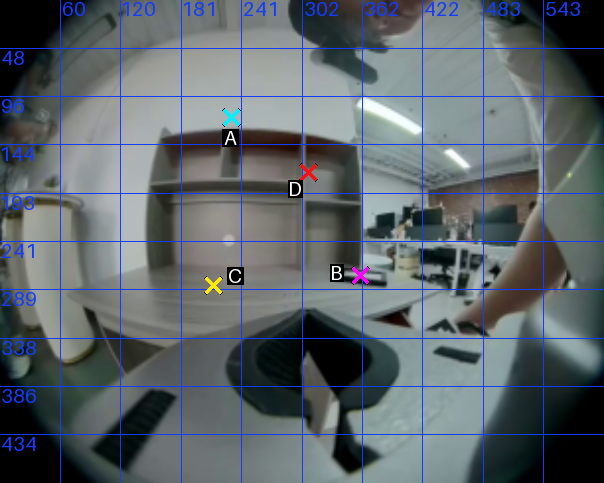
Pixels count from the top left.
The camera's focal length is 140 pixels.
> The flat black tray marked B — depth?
41.9 centimetres
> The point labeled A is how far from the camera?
54.5 centimetres
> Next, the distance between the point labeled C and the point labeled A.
77.8 centimetres
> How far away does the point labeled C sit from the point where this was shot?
34.7 centimetres
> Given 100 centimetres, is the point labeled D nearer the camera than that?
Yes
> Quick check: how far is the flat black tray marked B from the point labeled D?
51.9 centimetres
